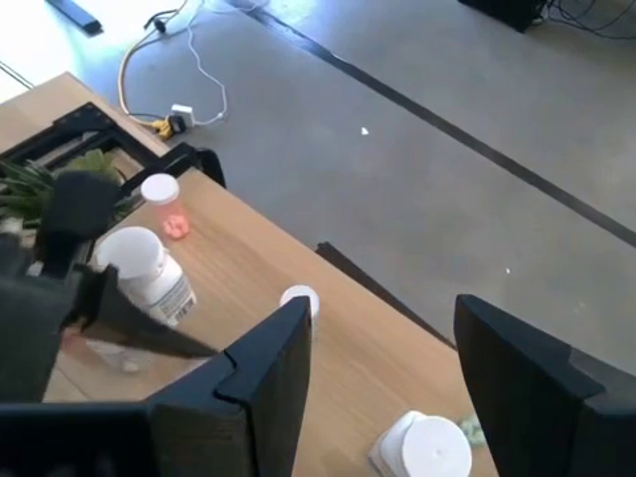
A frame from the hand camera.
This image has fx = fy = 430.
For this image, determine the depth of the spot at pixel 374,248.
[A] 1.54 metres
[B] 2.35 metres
[A]
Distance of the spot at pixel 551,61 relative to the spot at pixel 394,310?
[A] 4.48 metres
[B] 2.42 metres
[B]
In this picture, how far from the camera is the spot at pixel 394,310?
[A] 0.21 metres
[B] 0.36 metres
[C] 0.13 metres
[B]
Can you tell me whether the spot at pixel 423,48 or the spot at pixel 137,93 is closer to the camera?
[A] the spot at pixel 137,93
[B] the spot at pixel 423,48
[A]
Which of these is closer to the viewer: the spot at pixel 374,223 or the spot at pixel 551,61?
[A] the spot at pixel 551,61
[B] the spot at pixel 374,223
[B]
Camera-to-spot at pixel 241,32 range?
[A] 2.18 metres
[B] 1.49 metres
[A]
